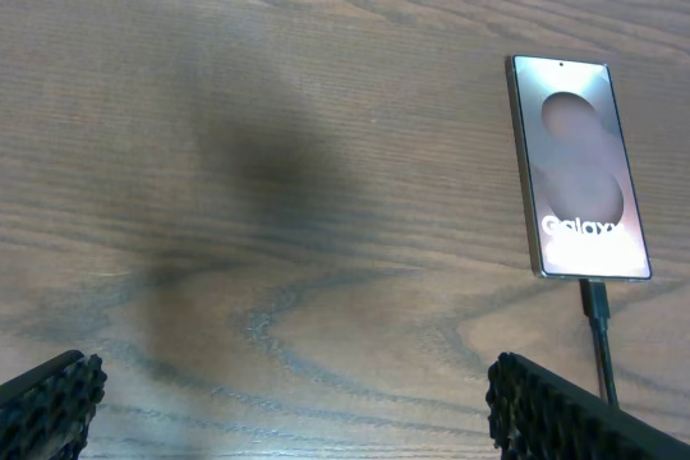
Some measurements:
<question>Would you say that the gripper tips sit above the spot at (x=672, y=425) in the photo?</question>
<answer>yes</answer>
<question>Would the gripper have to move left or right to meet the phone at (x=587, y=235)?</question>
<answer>right</answer>
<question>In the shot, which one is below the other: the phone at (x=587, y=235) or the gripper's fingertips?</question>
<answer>the gripper's fingertips</answer>
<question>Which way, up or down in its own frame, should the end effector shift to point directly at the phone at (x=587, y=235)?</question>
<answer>down</answer>
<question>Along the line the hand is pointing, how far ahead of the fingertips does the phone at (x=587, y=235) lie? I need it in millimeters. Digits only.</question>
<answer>170</answer>
